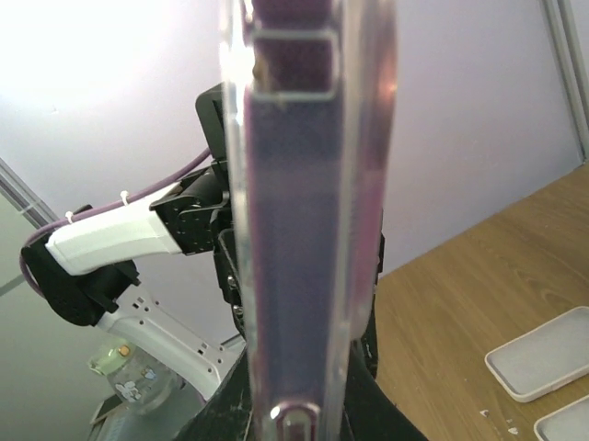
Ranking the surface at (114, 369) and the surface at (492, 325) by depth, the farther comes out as the surface at (114, 369).
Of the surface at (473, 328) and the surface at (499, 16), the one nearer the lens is the surface at (473, 328).
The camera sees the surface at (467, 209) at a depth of 31 inches.
